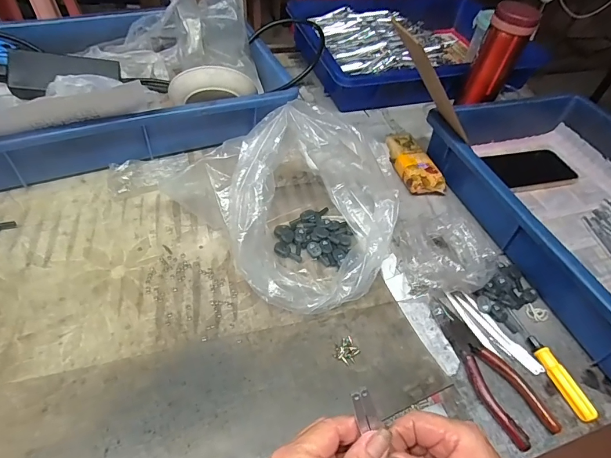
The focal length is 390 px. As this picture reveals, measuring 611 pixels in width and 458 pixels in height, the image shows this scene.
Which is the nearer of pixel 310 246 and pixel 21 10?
pixel 310 246

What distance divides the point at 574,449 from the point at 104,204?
0.544 m

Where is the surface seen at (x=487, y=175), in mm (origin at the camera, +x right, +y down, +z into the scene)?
(220, -64, 464)

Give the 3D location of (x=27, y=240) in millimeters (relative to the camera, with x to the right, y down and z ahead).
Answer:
(-306, 12, 424)

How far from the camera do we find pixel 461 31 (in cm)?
84.3

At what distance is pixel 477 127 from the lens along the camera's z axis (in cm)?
62.5

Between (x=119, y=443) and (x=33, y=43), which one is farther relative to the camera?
(x=33, y=43)

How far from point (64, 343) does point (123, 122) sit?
25.6 centimetres

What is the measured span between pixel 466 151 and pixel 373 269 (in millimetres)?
211

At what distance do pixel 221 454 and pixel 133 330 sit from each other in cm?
14.4

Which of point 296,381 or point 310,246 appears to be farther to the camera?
point 310,246

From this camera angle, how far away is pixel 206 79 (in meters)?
0.484

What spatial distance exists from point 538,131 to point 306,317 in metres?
0.535

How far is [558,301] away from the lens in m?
0.419

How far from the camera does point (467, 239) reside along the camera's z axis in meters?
0.448

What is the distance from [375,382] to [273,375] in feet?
0.316

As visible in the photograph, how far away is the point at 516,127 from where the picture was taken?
2.135 feet

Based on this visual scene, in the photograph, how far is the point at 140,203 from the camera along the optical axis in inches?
18.77

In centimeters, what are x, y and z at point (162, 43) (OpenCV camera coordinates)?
(-23.8, -30.7, 63.9)

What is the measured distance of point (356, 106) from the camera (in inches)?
25.28

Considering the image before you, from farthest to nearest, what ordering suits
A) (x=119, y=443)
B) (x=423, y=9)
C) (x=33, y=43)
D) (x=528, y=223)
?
(x=423, y=9) → (x=33, y=43) → (x=528, y=223) → (x=119, y=443)

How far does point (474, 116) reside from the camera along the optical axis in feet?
2.020

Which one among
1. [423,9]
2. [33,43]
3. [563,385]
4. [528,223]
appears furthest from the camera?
[423,9]
